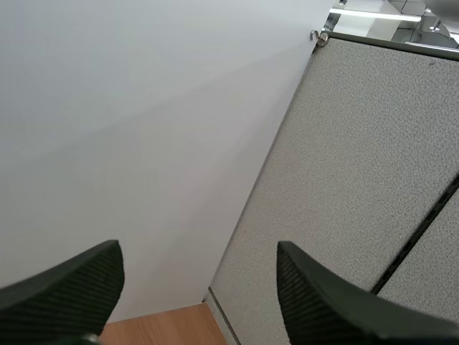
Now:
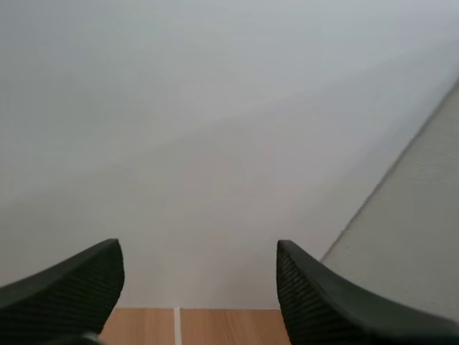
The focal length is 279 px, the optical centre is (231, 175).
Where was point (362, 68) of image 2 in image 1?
[222, 73]
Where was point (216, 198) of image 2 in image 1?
[107, 204]
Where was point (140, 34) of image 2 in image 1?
out of view
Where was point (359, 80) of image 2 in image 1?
[222, 83]
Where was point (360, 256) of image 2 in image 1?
[255, 237]
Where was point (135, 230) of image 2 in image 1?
[20, 251]
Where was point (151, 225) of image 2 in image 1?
[40, 242]
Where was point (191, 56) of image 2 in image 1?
[51, 67]
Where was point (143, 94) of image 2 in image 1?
[1, 107]
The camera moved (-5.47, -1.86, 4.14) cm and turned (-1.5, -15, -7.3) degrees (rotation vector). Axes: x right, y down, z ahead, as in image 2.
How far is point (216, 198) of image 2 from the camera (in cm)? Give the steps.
Same point in image 1: (107, 204)
Lens distortion: small
Without the rotation = (107, 204) rotated by (1.5, 15, 7.3) degrees = (185, 184)
Parallax in x = 185 − 216 = -31 px
Pixels from centre = 185 − 231 = -46 px
Depth = (focal length × move right − pixels from centre × move ahead) ÷ parallax = (279 × (-5.47) − (-46) × 4.14) ÷ (-31) = (-1526.13 − (-190.44)) ÷ (-31) = -1335.69 ÷ (-31) = 43.1 cm
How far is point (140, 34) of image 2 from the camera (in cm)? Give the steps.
Same point in image 1: out of view, so can't triangulate
Depth ≈ 27.7 cm
